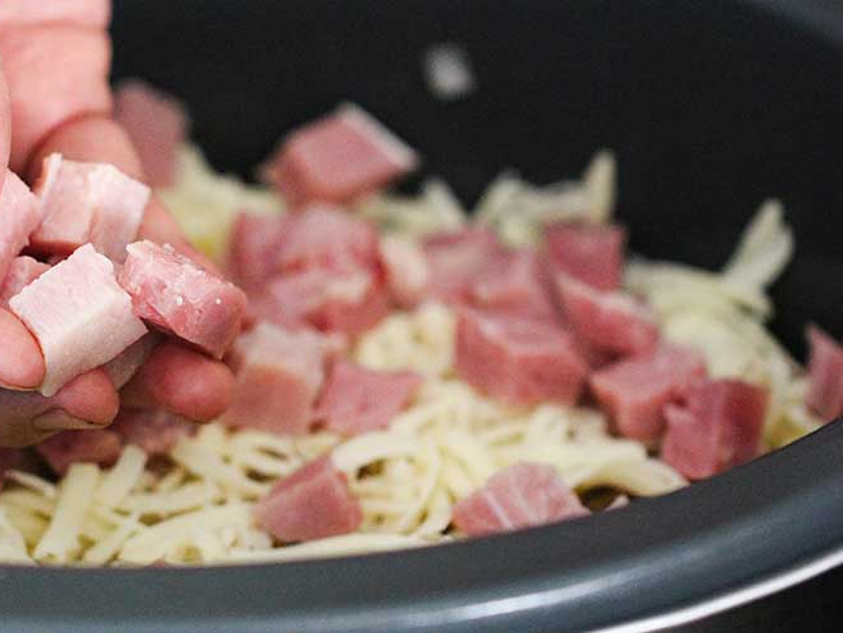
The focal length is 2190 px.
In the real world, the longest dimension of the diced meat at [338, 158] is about 2.4 centimeters.
